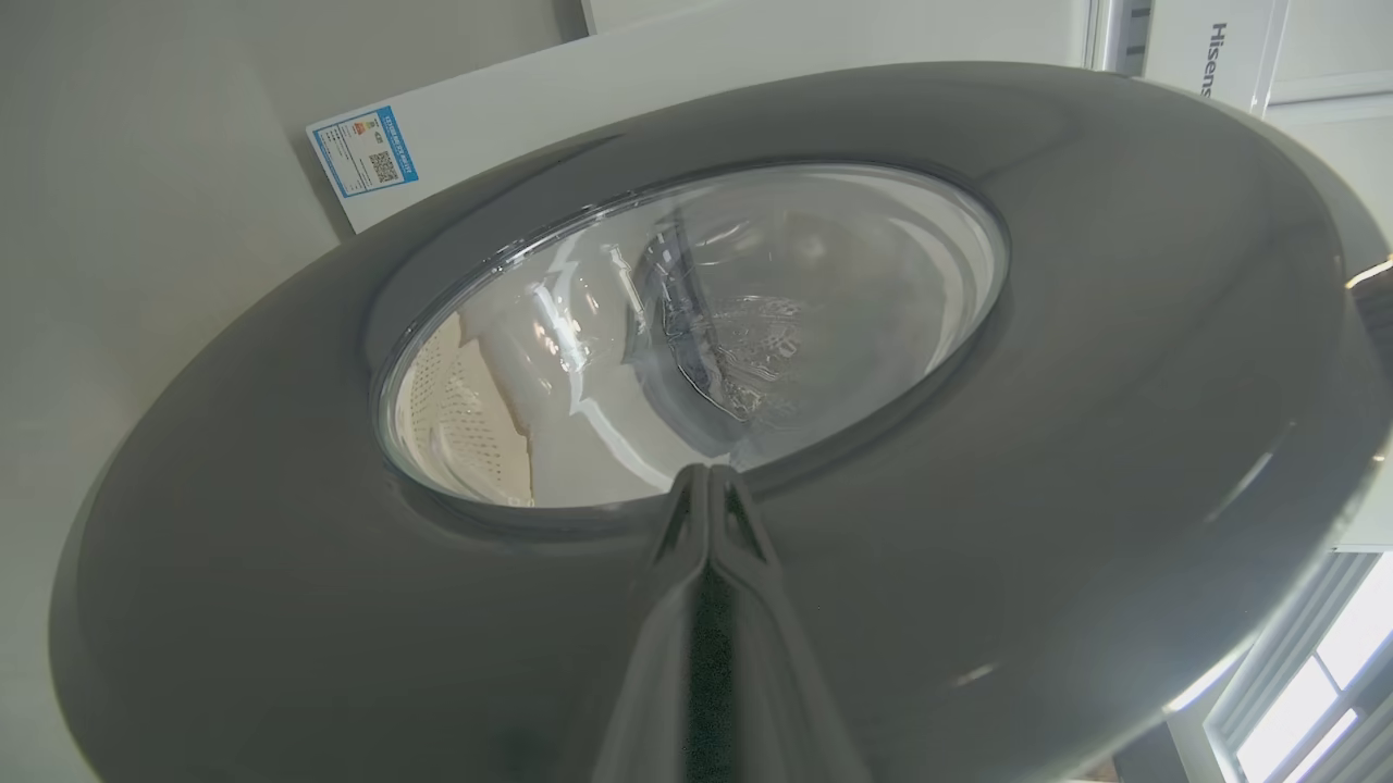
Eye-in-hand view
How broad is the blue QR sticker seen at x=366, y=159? Something like 7.0 centimeters.
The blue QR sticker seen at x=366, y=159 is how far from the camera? It's roughly 50.9 centimeters from the lens.
